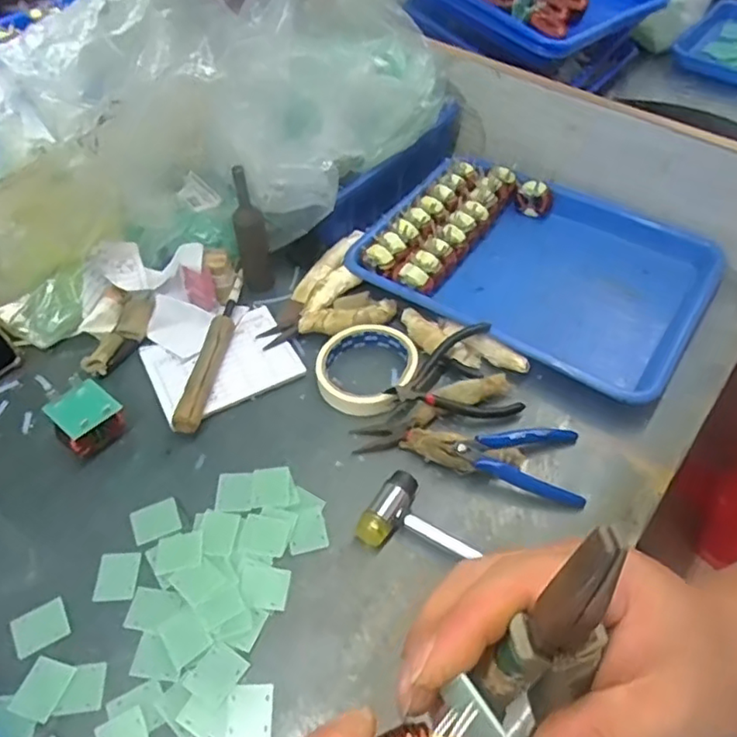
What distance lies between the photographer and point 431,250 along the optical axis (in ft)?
2.073

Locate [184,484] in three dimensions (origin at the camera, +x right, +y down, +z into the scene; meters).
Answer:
(-0.153, 0.096, 0.511)

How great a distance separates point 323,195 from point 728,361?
41.0 cm

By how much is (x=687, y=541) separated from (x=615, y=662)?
3.639 feet

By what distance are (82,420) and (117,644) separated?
0.558 ft

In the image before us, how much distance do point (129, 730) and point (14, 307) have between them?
1.306 feet

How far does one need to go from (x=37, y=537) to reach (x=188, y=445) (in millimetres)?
134

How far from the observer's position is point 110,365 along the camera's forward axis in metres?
0.585

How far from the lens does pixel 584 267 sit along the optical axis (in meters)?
0.672

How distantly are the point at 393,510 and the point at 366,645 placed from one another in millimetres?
97

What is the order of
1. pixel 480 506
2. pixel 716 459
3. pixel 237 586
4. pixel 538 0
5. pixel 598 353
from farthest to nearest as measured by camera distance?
pixel 716 459 → pixel 538 0 → pixel 598 353 → pixel 480 506 → pixel 237 586

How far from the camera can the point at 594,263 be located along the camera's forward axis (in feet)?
2.217

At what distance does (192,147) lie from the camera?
595mm

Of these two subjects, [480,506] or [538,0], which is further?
[538,0]

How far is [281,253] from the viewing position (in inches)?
25.93

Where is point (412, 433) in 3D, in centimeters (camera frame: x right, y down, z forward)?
(3.7, 5.5, 52.3)

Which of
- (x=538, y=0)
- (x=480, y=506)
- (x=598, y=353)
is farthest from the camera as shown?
(x=538, y=0)

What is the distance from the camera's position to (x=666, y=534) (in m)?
1.176

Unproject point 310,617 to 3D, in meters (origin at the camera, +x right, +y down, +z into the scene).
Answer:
(-0.041, 0.178, 0.440)

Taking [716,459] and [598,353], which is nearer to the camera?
[598,353]

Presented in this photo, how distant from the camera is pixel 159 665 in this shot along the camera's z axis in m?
0.421

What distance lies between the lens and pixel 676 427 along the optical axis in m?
0.536

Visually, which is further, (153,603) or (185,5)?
(185,5)
